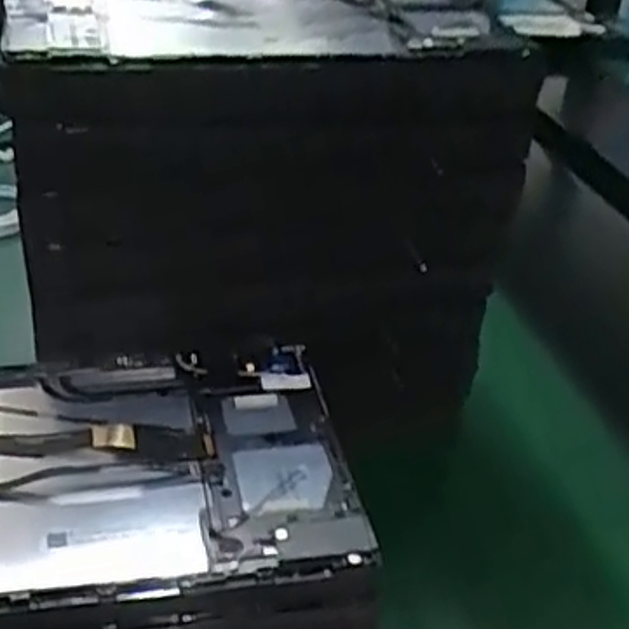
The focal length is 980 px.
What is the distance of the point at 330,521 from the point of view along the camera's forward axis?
15.44 inches

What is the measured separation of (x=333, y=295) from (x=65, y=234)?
13.1cm

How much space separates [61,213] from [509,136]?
214 mm

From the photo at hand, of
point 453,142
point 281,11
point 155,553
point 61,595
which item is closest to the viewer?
point 61,595

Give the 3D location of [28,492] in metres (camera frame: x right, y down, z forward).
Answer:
(-0.120, 0.075, 0.404)

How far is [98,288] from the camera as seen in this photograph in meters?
0.466

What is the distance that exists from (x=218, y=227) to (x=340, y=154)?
0.215 ft

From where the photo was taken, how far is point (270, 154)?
448 mm

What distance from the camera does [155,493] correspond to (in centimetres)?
41.3

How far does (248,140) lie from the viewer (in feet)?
1.449

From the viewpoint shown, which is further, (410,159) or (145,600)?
(410,159)

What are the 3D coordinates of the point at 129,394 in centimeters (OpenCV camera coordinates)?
(-8.7, 3.8, 45.9)

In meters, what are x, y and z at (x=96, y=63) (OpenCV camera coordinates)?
(-0.093, -0.107, 0.418)

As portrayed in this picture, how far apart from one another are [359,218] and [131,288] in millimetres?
114

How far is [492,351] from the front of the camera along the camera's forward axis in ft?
1.765

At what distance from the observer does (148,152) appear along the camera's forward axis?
443mm

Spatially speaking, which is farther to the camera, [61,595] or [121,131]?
[121,131]

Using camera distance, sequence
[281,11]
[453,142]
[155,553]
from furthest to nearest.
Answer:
[281,11]
[453,142]
[155,553]

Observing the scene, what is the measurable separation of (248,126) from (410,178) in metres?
0.081

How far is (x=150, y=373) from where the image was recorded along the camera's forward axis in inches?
18.47

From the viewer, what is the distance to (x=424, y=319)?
0.506 m

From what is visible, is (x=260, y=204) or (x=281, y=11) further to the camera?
(x=281, y=11)

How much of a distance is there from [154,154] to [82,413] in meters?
0.123
